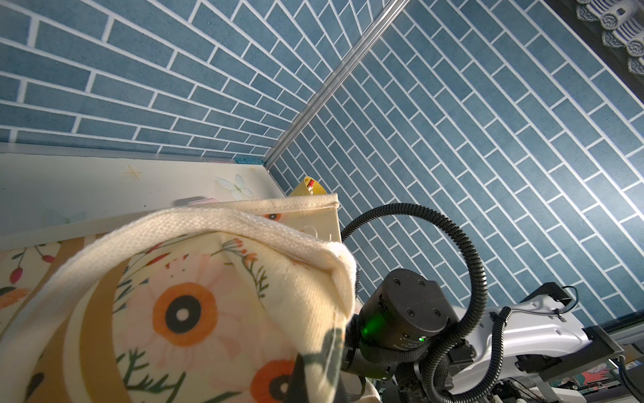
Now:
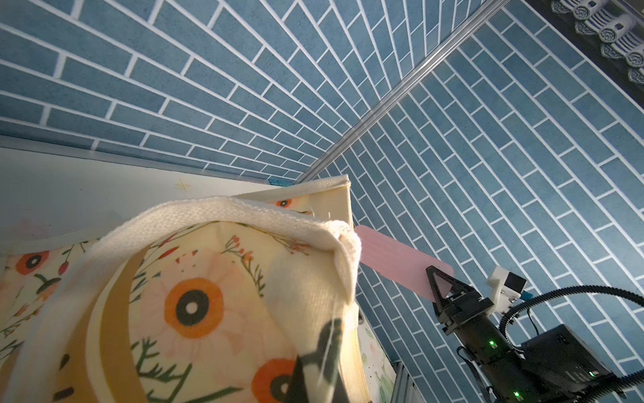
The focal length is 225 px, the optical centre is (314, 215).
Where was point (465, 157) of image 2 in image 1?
[430, 113]
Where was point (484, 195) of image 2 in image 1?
[449, 150]
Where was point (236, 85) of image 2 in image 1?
[176, 51]
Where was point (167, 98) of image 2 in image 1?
[92, 71]
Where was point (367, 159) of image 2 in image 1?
[334, 126]
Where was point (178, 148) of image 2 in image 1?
[121, 131]
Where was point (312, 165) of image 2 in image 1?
[280, 138]
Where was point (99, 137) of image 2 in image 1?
[16, 126]
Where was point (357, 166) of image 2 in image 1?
[326, 134]
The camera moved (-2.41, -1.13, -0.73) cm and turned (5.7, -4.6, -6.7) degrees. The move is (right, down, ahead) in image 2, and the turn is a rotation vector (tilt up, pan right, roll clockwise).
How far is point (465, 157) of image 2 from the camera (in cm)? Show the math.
In image 1: (430, 113)
Lens distortion: small
Corrected for the turn = (430, 113) rotated by (-5.7, 4.6, 6.7) degrees = (459, 150)
Parallax in y = 150 - 157 = -7 px, too small to triangulate
Depth ≈ 67.2 cm
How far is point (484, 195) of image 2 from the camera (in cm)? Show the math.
In image 1: (449, 150)
Lens distortion: small
Corrected for the turn = (449, 150) rotated by (-5.7, 4.6, 6.7) degrees = (477, 188)
Parallax in x = 477 - 484 = -7 px, too small to triangulate
Depth ≈ 65.5 cm
